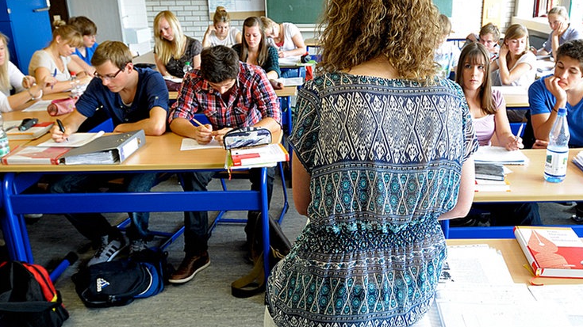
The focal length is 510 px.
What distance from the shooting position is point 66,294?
9.24 ft

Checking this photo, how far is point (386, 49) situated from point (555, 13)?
203 inches

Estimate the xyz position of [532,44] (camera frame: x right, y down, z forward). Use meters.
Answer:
(3.31, -1.64, 6.77)

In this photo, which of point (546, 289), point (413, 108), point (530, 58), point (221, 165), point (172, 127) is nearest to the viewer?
point (413, 108)

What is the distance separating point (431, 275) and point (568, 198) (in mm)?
1034

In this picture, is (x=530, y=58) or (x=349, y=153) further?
(x=530, y=58)

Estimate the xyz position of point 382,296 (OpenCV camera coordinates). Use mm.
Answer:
(194, 282, 1077)

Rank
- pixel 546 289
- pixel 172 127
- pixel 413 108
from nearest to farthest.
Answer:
pixel 413 108, pixel 546 289, pixel 172 127

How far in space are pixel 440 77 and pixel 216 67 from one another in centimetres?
185

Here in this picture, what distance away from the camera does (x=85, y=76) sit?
14.9 ft

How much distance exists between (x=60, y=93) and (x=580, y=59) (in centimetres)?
370

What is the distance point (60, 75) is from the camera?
450 cm

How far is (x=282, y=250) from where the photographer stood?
8.60 feet

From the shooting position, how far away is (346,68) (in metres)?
1.04

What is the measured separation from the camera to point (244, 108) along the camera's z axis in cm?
297

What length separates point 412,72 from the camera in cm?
101

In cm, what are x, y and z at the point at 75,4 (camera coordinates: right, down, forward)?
(-278, -207, 696)

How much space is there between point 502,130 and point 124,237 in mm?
2266

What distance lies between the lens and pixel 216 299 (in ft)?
8.84

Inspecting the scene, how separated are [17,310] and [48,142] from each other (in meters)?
0.95

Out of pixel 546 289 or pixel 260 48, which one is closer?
pixel 546 289

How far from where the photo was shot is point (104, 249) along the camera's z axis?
3.04 m

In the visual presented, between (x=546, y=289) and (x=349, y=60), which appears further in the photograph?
(x=546, y=289)
